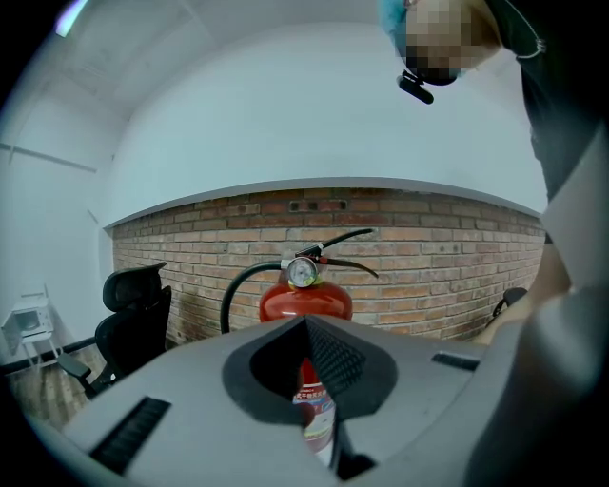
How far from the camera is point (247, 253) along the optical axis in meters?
0.610

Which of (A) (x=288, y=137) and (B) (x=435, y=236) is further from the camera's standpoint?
(B) (x=435, y=236)

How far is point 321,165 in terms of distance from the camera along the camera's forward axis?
415mm

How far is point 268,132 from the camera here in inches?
17.05

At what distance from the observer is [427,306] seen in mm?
489

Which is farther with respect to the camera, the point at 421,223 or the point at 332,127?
the point at 421,223

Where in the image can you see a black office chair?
(133, 304)

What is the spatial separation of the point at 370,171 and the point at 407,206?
26.1cm

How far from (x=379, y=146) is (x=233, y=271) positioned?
75.9 centimetres

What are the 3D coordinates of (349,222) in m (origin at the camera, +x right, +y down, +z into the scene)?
(0.178, -0.089, 0.547)

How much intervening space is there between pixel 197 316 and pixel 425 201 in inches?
50.48

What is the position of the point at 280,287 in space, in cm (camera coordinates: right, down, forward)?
(-3.2, 5.7, 18.6)

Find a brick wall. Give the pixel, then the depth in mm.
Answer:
(428, 256), 495 mm

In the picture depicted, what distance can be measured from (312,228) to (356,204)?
199 millimetres

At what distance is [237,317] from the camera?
0.615 metres

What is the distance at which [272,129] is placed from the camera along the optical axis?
43.0 centimetres

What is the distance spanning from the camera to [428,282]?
49.2 cm

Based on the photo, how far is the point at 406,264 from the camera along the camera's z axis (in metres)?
0.510

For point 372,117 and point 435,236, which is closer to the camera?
point 372,117
